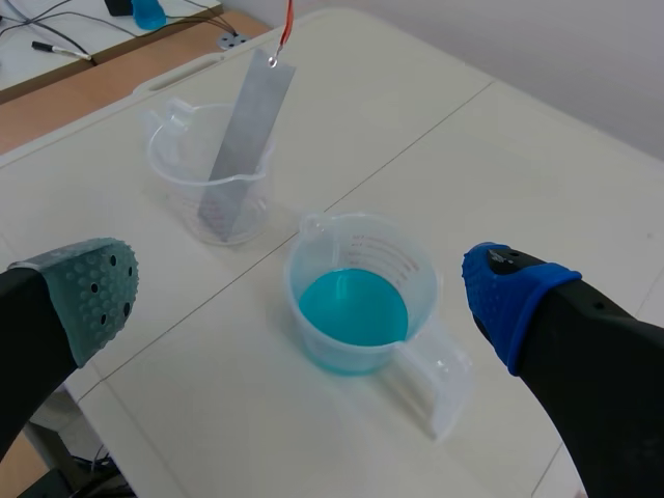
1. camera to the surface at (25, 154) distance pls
39.4 centimeters
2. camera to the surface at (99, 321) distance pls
9.7 centimeters
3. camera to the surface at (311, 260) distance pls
27.6 centimeters
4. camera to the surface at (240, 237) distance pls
34.3 centimeters
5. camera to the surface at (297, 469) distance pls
25.7 centimeters
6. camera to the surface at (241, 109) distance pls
31.9 centimeters
